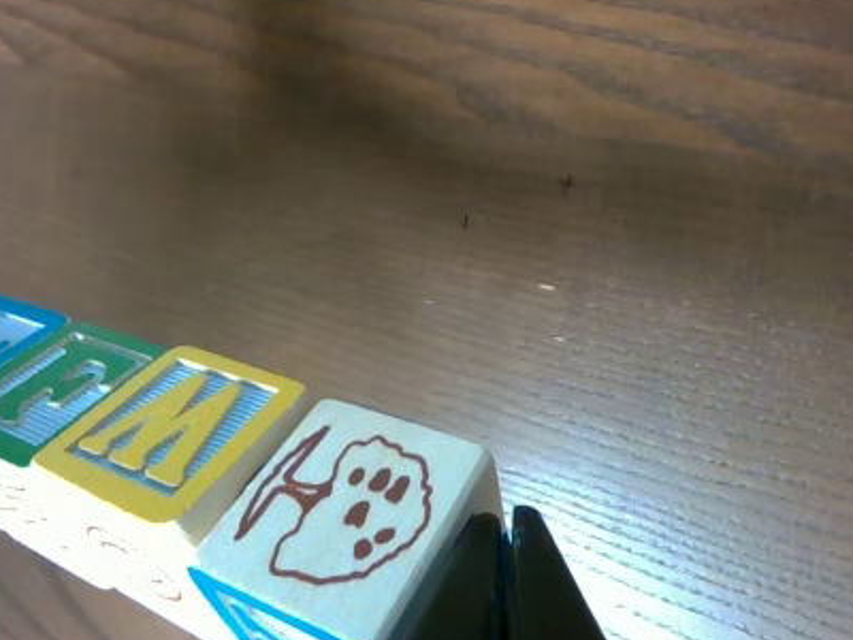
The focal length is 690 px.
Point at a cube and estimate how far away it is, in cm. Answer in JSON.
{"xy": [146, 468], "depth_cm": 10.1}
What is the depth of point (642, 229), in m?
0.22
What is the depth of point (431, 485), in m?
0.09
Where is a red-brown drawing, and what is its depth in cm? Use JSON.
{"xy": [365, 510], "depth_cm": 9.1}
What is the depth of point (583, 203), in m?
0.23
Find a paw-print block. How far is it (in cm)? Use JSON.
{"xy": [331, 538], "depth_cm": 8.9}
